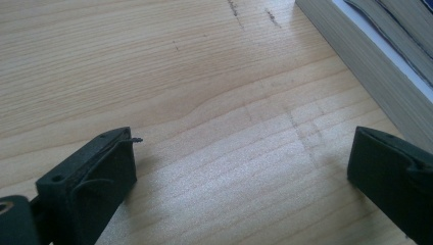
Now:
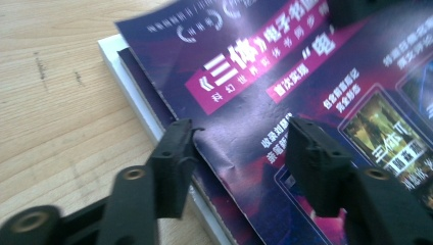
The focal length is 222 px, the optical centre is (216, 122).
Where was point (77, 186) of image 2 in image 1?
[297, 136]
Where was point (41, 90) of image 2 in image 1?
[237, 27]
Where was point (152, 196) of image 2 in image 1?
on the gripper
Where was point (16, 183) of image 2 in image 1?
[234, 120]
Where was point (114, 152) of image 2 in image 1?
[332, 105]
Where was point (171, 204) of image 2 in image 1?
on the gripper
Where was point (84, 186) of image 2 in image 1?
[305, 137]
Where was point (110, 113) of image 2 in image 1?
[317, 61]
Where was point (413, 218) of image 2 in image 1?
on the gripper
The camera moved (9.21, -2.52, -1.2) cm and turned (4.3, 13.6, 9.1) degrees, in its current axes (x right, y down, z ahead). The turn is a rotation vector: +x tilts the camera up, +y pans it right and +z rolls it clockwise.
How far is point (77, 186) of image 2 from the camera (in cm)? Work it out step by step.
Same point in image 1: (297, 136)
Lens distortion: small
Corrected for the turn = (297, 136) rotated by (-4.3, -13.6, -9.1) degrees = (244, 143)
Disparity in x = 244 - 77 = 167 px
Pixels from centre = 244 - 216 = 28 px
Depth = (focal length * move right - pixels from centre * move ahead) / disparity = (222 * 9.21 - 28 * (-1.2)) / 167 = (2044.62 - (-33.6)) / 167 = 2078.22 / 167 = 12.4 cm
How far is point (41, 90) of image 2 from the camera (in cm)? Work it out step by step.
Same point in image 1: (237, 27)
Lens distortion: small
Corrected for the turn = (237, 27) rotated by (-4.3, -13.6, -9.1) degrees = (171, 47)
Disparity in x = 171 - 41 = 130 px
Pixels from centre = 171 - 216 = -45 px
Depth = (focal length * move right - pixels from centre * move ahead) / disparity = (222 * 9.21 - (-45) * (-1.2)) / 130 = (2044.62 - 54) / 130 = 1990.62 / 130 = 15.3 cm
